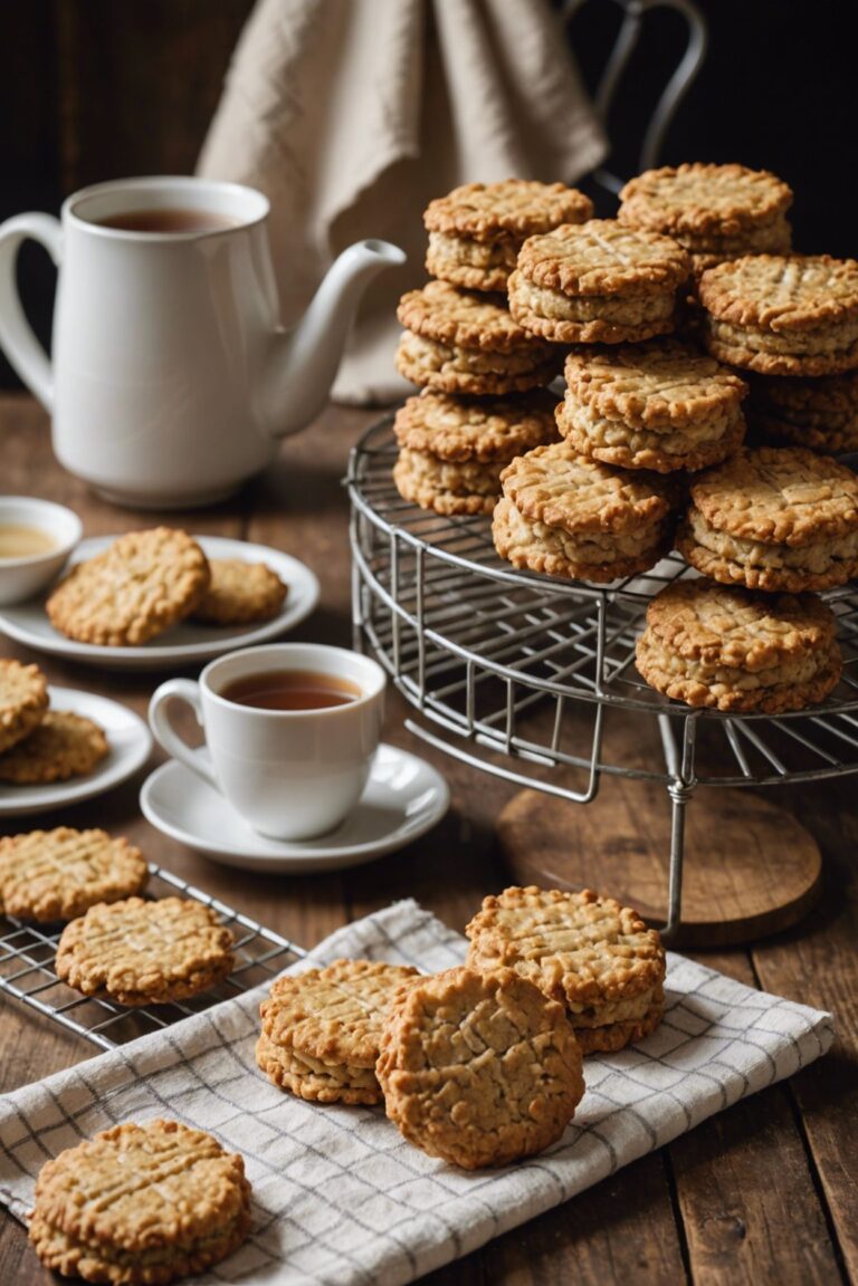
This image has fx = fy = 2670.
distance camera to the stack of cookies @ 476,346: 44.1 in.
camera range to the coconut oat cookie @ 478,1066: 37.1 in.
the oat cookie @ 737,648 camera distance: 40.0 in.
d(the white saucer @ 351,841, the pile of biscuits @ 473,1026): 8.7 in.
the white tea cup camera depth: 44.2 in.
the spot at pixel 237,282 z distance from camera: 56.4 in.
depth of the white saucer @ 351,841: 45.6 in.
